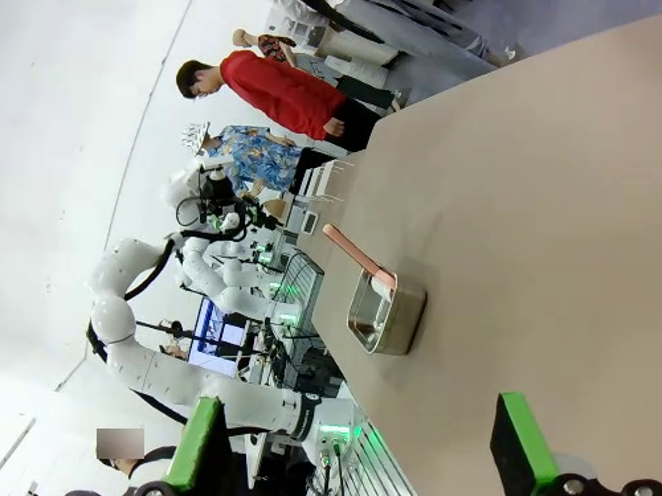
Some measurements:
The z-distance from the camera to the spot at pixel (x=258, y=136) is 11.1 feet.
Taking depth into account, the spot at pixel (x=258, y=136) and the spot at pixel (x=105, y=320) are 8.2 feet apart.
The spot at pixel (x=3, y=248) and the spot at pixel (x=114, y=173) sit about 4.8 feet from each other.
